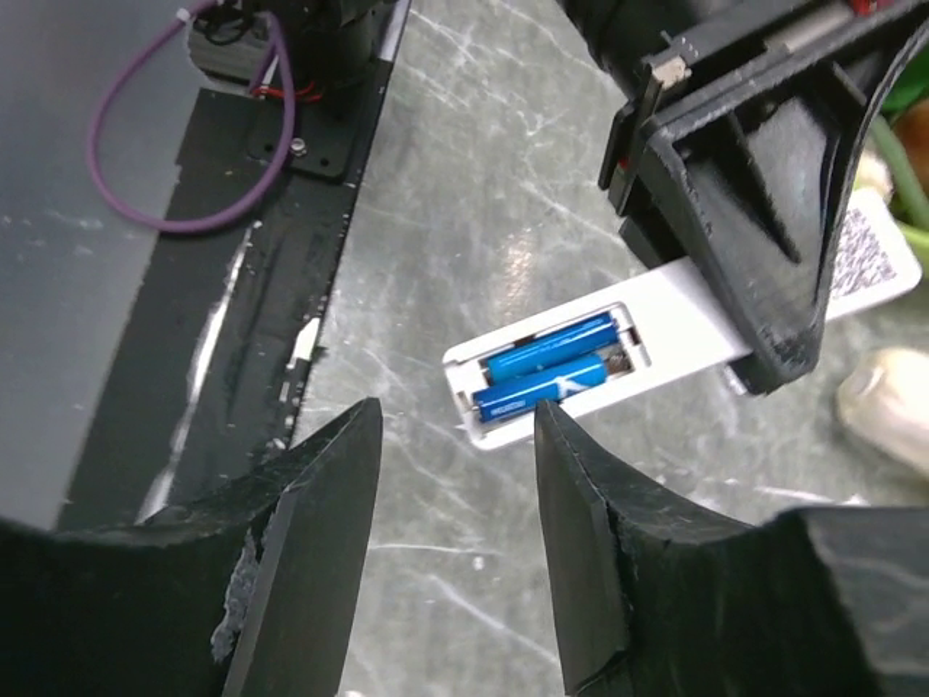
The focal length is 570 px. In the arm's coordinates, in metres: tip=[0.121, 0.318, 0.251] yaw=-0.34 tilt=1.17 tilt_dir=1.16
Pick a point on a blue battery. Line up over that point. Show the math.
Blue battery: at (514, 398)
Going straight down, the gripper lands at: (403, 476)
Gap right in the picture ≈ 0.022 m
Gap up in the picture ≈ 0.010 m
Picture right, in the arm's axes = (cos(yaw), sin(yaw)) = (cos(-0.34), sin(-0.34)) = (0.943, -0.333)
Picture up, in the arm's axes = (-sin(yaw), cos(yaw)) = (0.333, 0.943)
Move = gap right × picture right + gap up × picture up = 0.022 × (0.943, -0.333) + 0.010 × (0.333, 0.943) = (0.024, 0.002) m
New position = tip + move = (0.121, 0.318) + (0.024, 0.002) = (0.145, 0.320) m
Distance to move = √(0.024² + 0.002²) = 0.024 m
Lined up already (within 0.02 m)? 0.024 ≥ 0.02, so no
